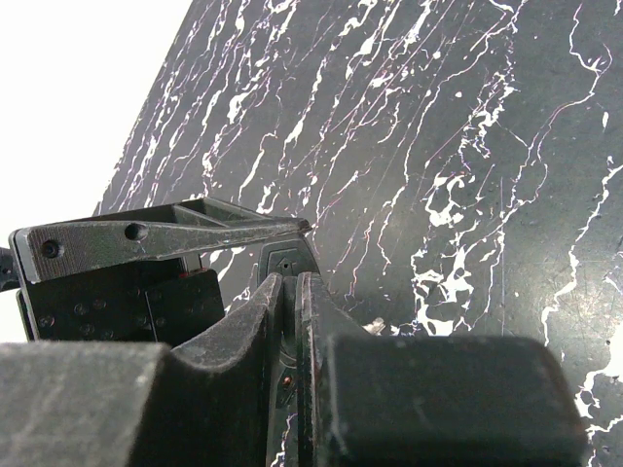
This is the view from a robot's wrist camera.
Find the distance between point (329, 19) and the camera. About 42.1 centimetres.
in the picture how much farther away point (584, 327) is than point (17, 259) About 6.1 centimetres.
For this photo, is point (320, 255) or point (548, 274) closer to the camera? Point (548, 274).
What's the distance to point (263, 410) from the camera position? About 7.7 centimetres.
How far do you reckon point (263, 410) is from point (329, 19)? About 44.2 centimetres.
